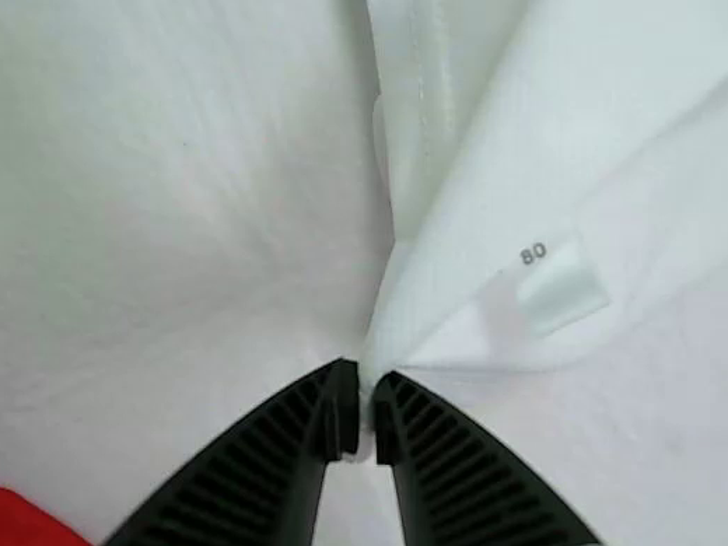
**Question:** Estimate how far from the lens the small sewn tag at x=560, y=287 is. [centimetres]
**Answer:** 16.0 cm

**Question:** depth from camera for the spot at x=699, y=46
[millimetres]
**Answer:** 144 mm

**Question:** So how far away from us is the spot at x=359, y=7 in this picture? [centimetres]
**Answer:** 16.8 cm

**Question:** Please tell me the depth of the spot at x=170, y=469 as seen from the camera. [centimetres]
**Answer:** 21.0 cm

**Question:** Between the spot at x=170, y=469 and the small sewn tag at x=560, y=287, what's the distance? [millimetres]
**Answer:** 139 mm

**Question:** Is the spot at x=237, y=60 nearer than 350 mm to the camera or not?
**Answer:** Yes

